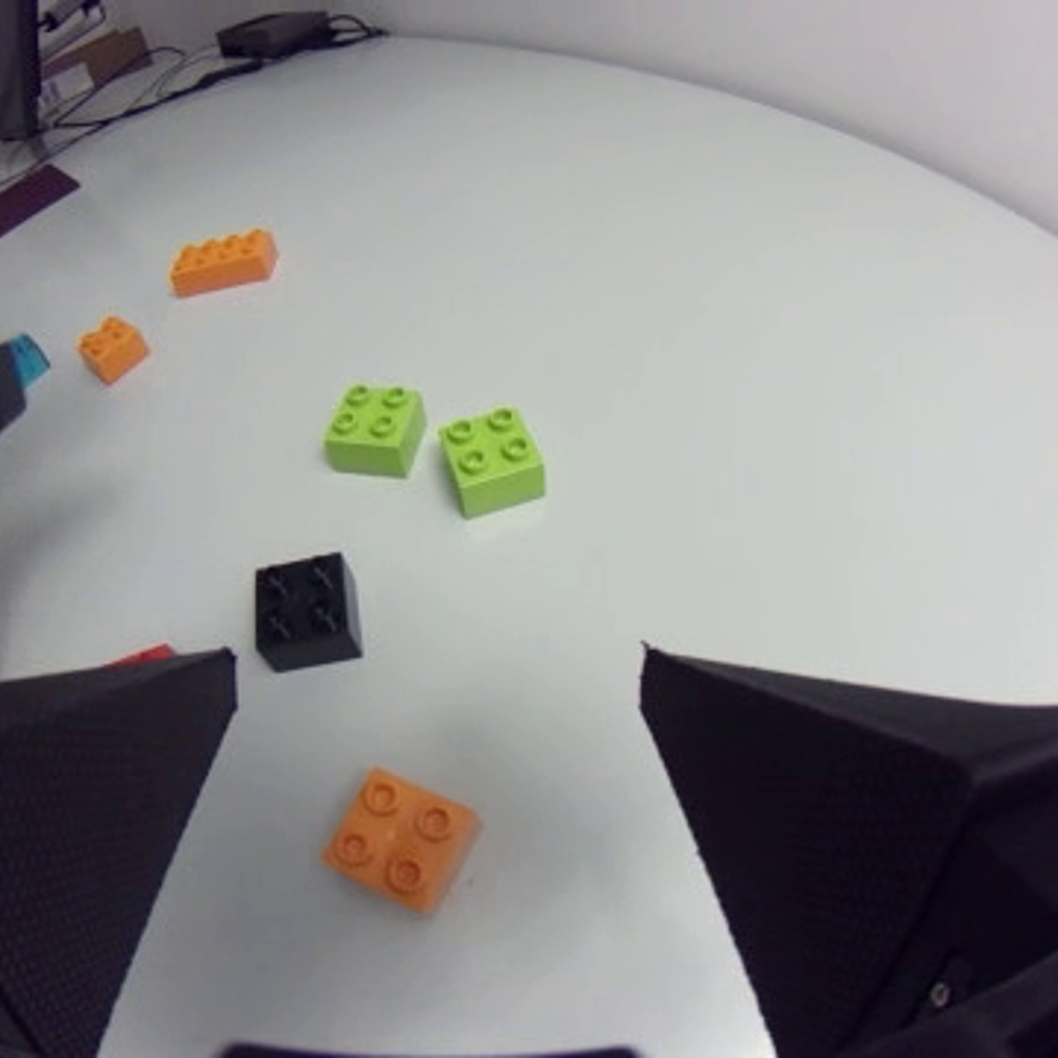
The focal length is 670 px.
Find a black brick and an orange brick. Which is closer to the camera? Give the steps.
Black brick: pixel (310, 612), depth ≈ 20.7 cm
Orange brick: pixel (404, 833), depth ≈ 16.0 cm
Comparison: 16.0 < 20.7
Closer to the camera: orange brick
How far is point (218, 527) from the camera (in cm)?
26.3
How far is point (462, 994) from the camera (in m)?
0.144
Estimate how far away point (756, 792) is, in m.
0.075
